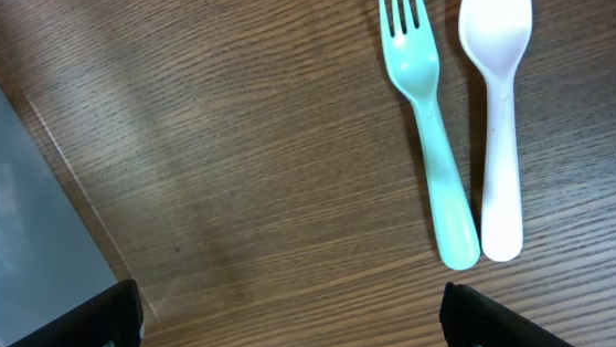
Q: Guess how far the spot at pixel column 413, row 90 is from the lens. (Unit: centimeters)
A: 18.0 centimeters.
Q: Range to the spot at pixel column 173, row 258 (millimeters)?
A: 228 millimeters.
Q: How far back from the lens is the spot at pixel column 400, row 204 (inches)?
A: 8.2 inches.
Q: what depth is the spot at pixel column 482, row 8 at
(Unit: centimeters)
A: 16.6 centimeters.
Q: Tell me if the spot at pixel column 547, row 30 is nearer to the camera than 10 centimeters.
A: No.
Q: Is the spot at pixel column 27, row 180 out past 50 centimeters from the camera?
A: No.
